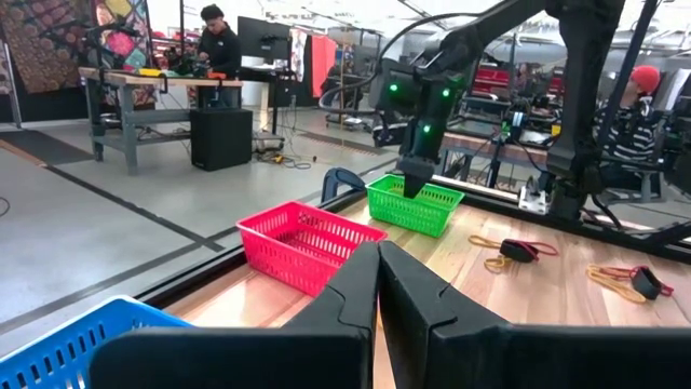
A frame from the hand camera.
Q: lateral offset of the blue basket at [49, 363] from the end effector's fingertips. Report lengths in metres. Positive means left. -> 0.204
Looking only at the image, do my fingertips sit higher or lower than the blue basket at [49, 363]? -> higher
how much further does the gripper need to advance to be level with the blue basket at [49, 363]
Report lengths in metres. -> 0.077
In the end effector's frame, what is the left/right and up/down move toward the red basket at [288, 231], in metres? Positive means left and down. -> [0.093, 0.153]
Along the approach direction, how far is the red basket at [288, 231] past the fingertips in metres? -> 0.340
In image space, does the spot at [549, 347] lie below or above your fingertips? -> below
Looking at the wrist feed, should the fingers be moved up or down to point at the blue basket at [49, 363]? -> down
